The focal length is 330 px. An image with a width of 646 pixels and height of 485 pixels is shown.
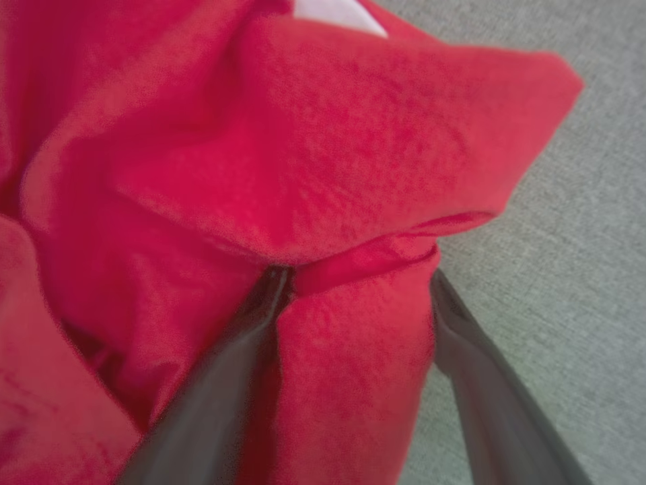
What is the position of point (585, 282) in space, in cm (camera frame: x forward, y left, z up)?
(8.9, -7.4, -1.1)

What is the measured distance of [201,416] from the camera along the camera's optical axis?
0.207ft

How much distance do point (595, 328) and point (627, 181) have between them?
4.3cm

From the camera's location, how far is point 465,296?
0.09 metres

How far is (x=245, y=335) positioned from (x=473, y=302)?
6.3 centimetres

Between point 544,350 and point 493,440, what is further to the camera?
point 544,350

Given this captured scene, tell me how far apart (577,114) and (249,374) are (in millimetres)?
112

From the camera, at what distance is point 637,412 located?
8.7 cm

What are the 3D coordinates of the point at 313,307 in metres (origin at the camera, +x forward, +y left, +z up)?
(0.082, 0.002, -0.016)

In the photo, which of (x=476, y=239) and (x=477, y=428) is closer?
(x=477, y=428)

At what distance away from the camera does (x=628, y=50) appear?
88 millimetres

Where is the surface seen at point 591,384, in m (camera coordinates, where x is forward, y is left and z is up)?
(0.089, -0.077, -0.041)

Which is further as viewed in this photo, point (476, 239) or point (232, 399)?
point (476, 239)

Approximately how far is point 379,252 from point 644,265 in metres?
0.08

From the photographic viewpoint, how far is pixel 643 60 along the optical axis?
8.8cm

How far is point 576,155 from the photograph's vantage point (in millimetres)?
89

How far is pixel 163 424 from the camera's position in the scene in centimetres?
5.9

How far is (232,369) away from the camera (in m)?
0.07

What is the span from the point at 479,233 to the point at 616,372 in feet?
0.18

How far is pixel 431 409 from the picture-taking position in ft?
0.31

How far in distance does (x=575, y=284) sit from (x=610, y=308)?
0.040 ft
